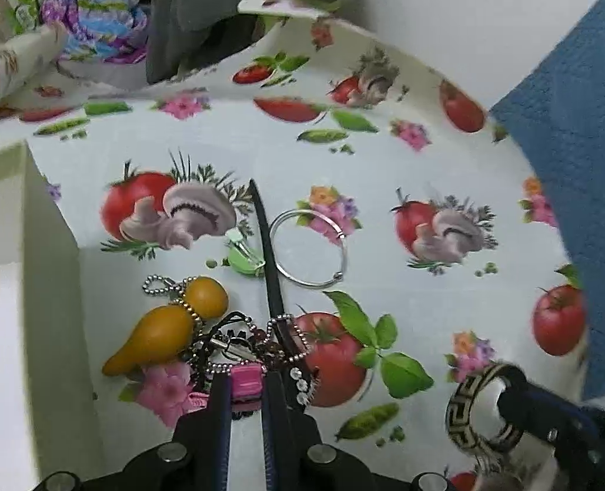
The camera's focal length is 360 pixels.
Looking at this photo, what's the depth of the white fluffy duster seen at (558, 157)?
White fluffy duster not found.
Taking depth into account, what's the distance between the surface at (312, 2) and the surface at (252, 243)?
520 millimeters.
Determine whether the vegetable-print tablecloth seen at (426, 186) is located at a distance greater than 200 millimeters from the camera.
Yes.
What's the 3D distance the surface at (127, 281) to the yellow gourd-shaped charm seen at (163, 330)?
55 millimeters.
